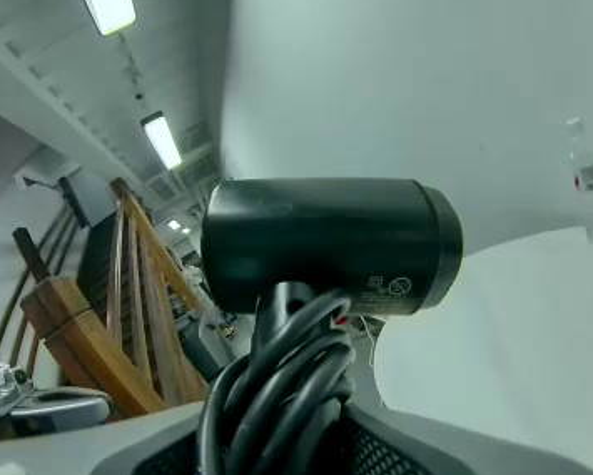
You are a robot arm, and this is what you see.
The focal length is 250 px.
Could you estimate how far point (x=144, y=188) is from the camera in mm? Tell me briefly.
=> The camera is 3285 millimeters from point (x=144, y=188).
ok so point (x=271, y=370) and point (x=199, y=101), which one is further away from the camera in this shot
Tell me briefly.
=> I think point (x=199, y=101).
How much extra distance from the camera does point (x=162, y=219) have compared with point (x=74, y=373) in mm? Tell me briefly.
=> About 3848 millimeters further away.
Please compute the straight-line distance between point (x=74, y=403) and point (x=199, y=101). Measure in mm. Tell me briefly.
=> Roughly 3011 millimeters.
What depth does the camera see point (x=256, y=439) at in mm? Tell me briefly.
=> Its depth is about 67 millimeters.
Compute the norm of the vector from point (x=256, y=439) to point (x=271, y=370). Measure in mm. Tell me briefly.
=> 24 millimeters or so.
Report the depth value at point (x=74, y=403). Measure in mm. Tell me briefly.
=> Point (x=74, y=403) sits about 166 millimeters away.
